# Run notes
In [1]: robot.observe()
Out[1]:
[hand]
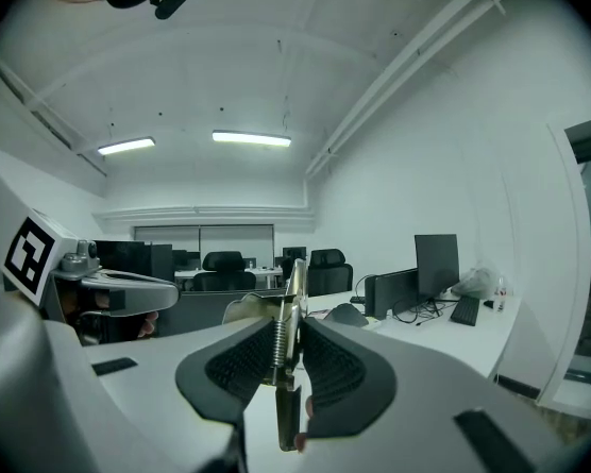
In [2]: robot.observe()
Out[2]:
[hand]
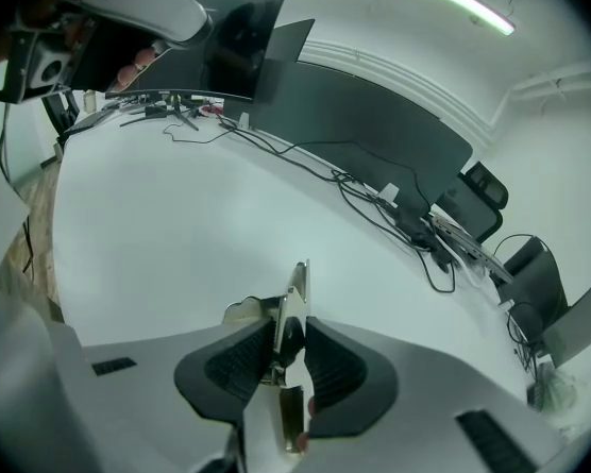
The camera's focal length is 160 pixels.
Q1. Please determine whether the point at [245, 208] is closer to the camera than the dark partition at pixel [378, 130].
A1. yes

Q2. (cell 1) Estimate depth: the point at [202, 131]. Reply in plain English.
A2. Measured from the camera, the point at [202, 131] is 2.43 m away.

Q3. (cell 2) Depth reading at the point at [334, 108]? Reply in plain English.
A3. The estimated depth of the point at [334, 108] from the camera is 0.36 m.

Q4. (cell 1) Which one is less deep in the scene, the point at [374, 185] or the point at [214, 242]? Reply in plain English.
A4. Between the point at [374, 185] and the point at [214, 242], the one closer to the camera is the point at [374, 185].

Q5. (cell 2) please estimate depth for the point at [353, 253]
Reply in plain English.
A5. Measured from the camera, the point at [353, 253] is 0.23 m away.

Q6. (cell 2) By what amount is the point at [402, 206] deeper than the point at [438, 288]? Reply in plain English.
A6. Depth-wise, the point at [402, 206] exceeds the point at [438, 288] by 0.15 m.

